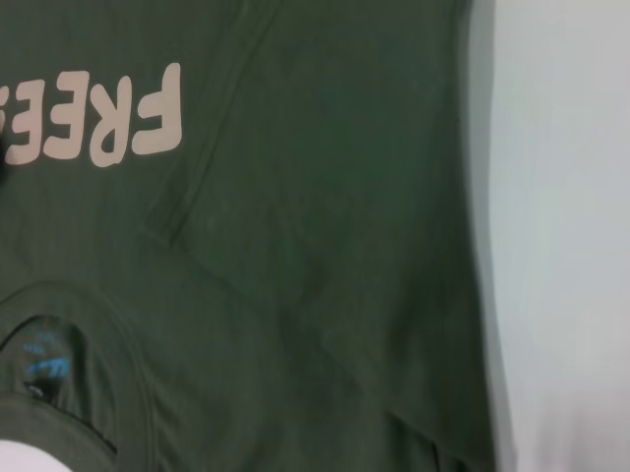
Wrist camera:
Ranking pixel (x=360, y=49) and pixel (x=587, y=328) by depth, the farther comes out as pixel (x=360, y=49).
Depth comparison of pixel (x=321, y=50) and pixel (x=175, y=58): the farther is pixel (x=175, y=58).
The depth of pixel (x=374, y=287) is 24.0 centimetres.
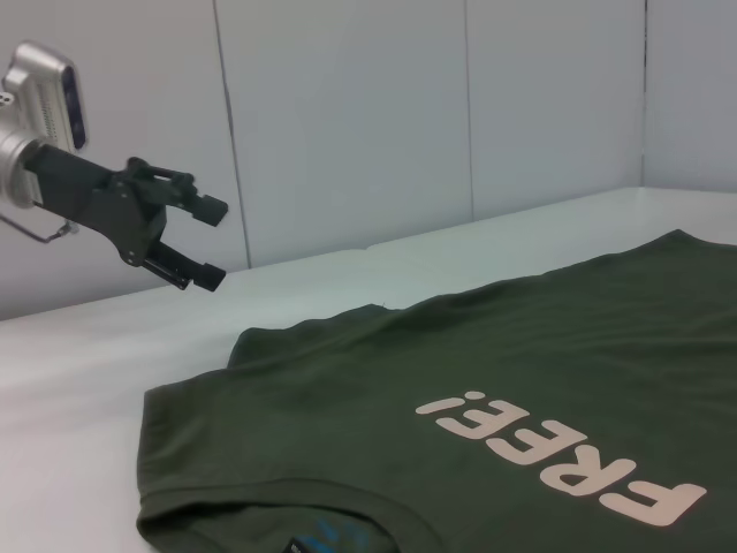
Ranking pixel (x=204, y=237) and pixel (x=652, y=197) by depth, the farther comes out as pixel (x=652, y=197).
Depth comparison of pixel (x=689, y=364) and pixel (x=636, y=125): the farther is pixel (x=636, y=125).
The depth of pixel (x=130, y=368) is 59.3 centimetres.
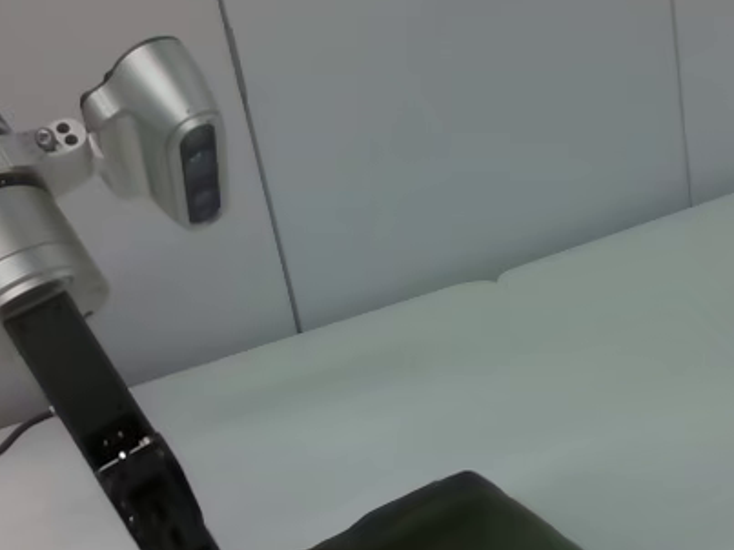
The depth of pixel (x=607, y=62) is 94.6 centimetres.
